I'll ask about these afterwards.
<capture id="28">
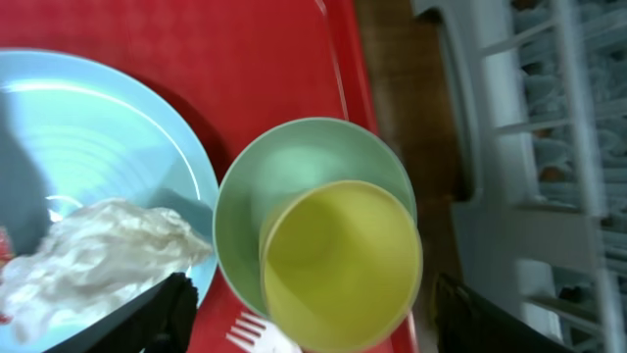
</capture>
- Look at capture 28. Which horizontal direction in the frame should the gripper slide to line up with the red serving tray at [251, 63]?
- Left
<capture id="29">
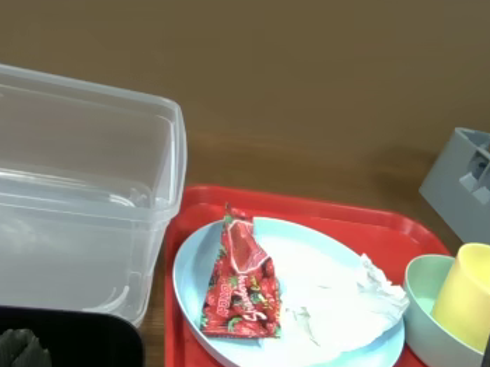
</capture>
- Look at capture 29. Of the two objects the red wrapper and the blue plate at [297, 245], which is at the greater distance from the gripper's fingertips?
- The blue plate
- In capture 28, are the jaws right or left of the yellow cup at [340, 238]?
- Left
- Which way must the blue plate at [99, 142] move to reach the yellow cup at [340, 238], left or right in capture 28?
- Right
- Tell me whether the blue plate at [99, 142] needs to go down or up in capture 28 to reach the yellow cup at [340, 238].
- Down
